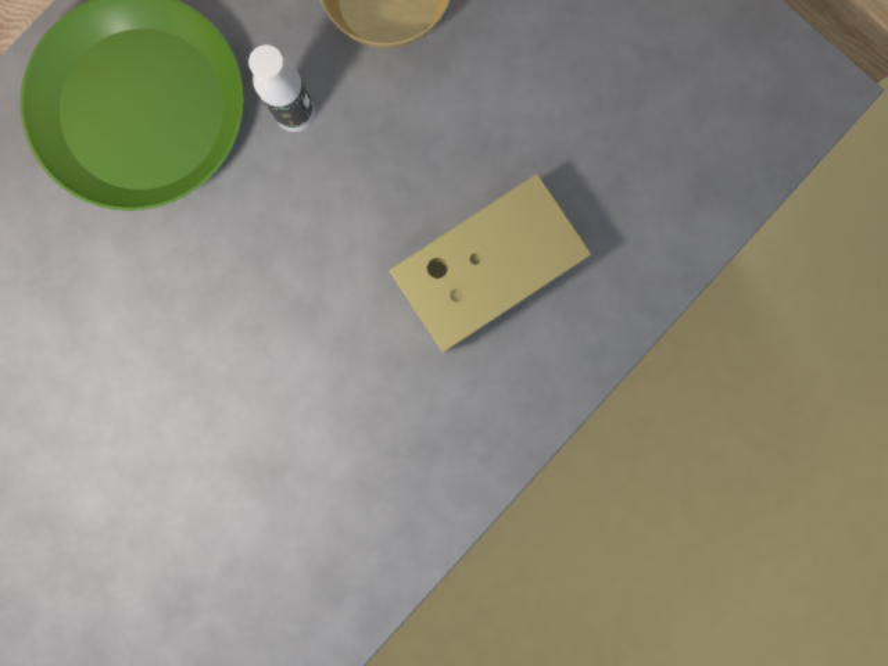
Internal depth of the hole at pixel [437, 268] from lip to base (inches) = 1.2 inches
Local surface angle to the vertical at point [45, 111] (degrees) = 47°
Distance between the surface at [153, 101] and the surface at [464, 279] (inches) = 15.0 inches
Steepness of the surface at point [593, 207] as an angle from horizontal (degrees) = 0°
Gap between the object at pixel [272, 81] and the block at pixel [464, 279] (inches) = 7.1 inches
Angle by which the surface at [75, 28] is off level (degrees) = 46°
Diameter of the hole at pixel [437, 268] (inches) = 0.8 inches
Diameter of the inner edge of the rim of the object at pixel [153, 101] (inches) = 8.8 inches
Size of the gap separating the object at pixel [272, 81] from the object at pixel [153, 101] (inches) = 1.0 inches
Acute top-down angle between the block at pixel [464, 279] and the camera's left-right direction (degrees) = 33°
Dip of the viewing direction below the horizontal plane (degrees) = 87°
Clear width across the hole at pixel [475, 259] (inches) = 0.5 inches
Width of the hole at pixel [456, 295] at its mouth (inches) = 0.5 inches
